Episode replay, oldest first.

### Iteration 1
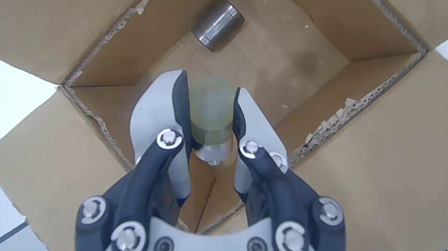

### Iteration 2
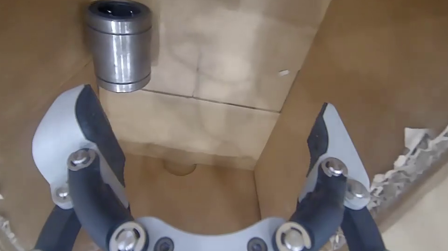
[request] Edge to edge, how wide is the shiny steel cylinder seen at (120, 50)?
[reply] 5.1cm.
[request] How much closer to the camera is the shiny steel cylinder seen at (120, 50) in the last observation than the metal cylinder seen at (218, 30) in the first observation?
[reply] 14.7cm.
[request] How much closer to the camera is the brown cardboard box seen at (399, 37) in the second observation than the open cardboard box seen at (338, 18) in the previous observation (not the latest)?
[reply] 14.7cm.
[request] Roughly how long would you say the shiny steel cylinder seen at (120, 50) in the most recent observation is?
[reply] 8.1cm.
